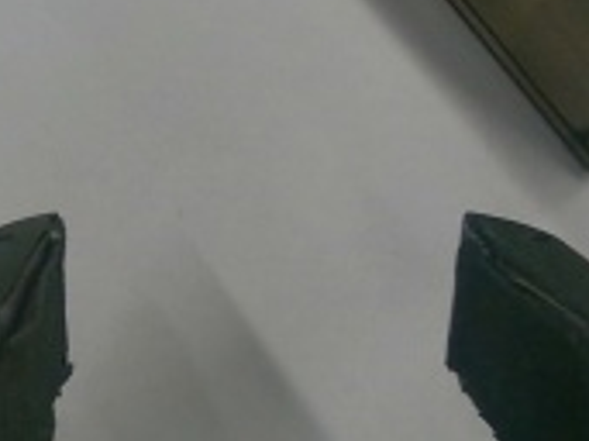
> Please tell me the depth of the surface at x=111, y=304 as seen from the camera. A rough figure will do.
About 129 millimeters.
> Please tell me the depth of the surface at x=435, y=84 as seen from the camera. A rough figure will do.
About 184 millimeters.
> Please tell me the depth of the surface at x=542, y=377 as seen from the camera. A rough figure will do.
About 83 millimeters.
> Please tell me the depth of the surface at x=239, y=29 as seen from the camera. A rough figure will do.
About 167 millimeters.
